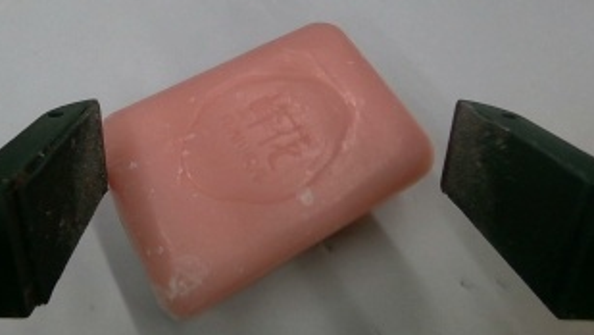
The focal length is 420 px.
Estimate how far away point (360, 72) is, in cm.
11.4
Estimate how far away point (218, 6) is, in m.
0.161
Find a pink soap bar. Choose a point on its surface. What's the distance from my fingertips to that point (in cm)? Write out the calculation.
Where the fingertips would meet: pixel (272, 131), depth: about 11.2 cm
Pink soap bar: pixel (256, 156), depth: about 10.2 cm
Ahead = object depth - fingertip depth = 10.2 - 11.2 = -1.0 cm
Right of the fingertips: about -0.5 cm
Down from the fingertips: about 0.5 cm
Total distance = sqrt(ahead^2 + right^2 + down^2) = sqrt((-1.0)^2 + (-0.5)^2 + 0.5^2) = 1.2 cm
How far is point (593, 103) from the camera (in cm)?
14.2
